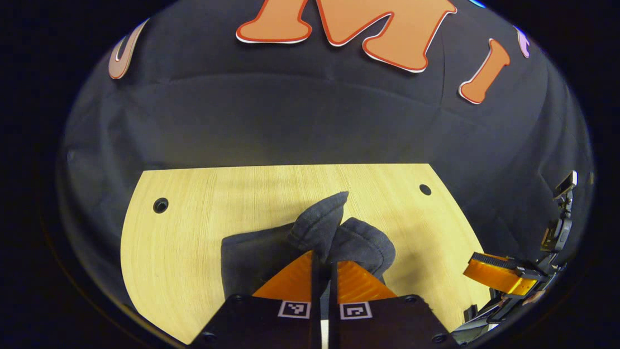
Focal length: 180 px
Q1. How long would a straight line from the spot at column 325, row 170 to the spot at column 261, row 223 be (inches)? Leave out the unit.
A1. 11.1

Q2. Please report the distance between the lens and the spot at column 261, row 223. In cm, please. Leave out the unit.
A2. 40.9

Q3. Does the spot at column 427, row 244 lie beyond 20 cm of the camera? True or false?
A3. True

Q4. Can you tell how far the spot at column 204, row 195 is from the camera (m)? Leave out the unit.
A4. 0.443

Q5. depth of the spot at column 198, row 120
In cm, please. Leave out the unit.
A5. 35.4

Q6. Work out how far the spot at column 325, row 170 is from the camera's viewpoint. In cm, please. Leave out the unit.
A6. 57.7

